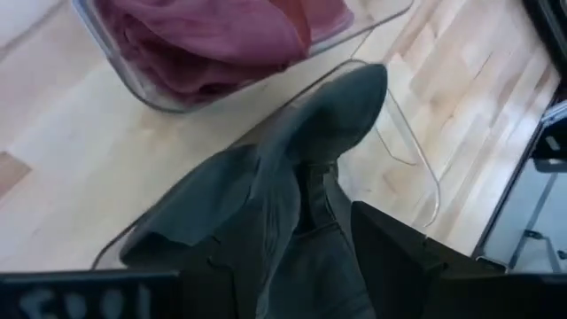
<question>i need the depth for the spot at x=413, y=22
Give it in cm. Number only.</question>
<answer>41.2</answer>
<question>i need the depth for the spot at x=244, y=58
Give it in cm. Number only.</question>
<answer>19.6</answer>
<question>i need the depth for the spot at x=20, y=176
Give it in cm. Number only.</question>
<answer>23.7</answer>
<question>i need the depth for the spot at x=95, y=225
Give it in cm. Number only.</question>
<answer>25.8</answer>
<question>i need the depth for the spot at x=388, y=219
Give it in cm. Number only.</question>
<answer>8.7</answer>
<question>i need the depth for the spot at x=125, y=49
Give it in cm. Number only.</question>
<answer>22.8</answer>
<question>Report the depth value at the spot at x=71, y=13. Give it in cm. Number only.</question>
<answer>25.2</answer>
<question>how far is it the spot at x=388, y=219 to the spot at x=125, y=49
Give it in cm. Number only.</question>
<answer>23.9</answer>
